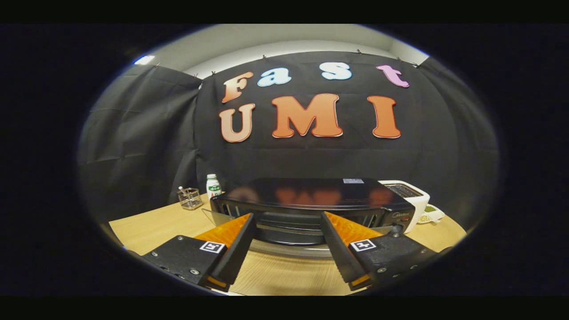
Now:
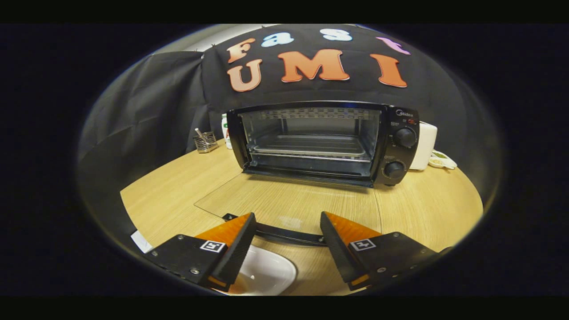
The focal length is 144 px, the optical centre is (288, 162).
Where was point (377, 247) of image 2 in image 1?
on the gripper
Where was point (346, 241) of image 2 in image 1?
on the gripper
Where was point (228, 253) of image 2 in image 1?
on the gripper
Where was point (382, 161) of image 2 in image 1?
hidden
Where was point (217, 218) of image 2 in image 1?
hidden
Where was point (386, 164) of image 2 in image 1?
hidden
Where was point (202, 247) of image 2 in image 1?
on the gripper
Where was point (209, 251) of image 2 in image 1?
on the gripper
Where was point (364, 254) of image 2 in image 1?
on the gripper
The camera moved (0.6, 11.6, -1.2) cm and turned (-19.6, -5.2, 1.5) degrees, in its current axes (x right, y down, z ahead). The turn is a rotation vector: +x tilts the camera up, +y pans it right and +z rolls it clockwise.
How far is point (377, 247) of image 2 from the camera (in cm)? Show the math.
In image 1: it moves with the camera, so can't triangulate
Estimated depth ≈ 6.0 cm
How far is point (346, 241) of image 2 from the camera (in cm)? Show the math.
In image 1: it moves with the camera, so can't triangulate
Estimated depth ≈ 8.3 cm
